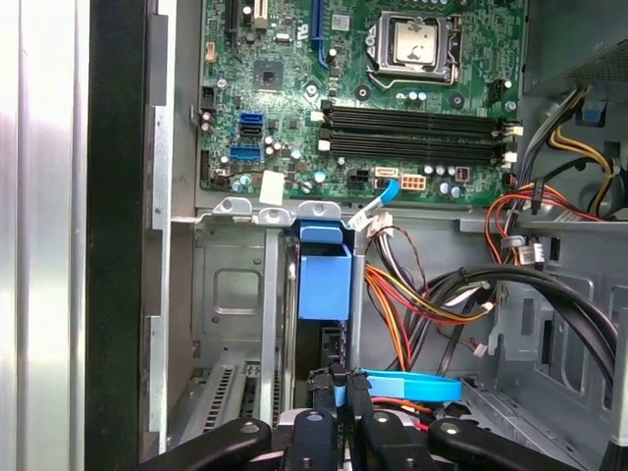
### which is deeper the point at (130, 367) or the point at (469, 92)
The point at (469, 92)

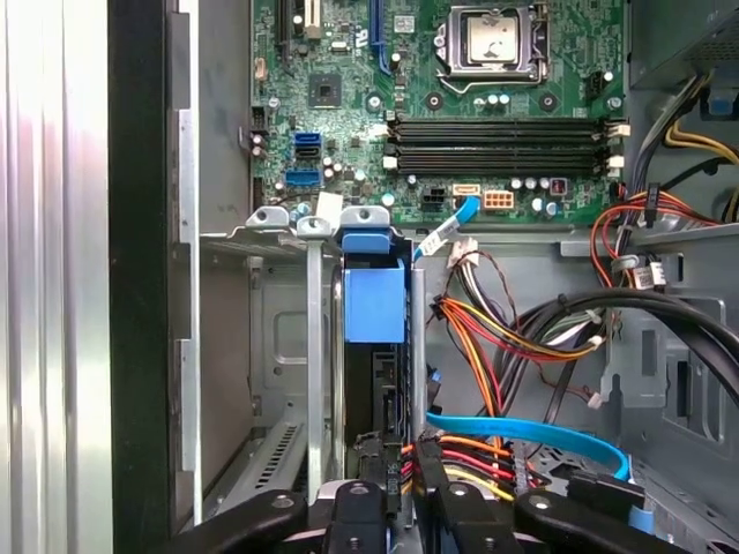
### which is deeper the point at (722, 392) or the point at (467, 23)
The point at (467, 23)

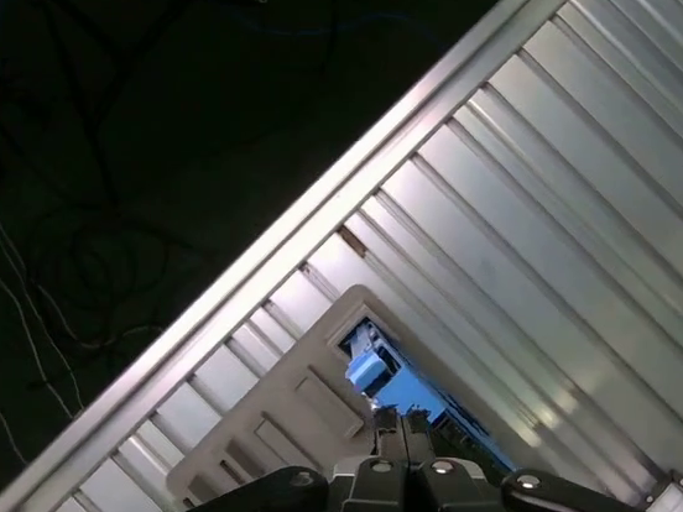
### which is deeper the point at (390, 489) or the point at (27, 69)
The point at (27, 69)

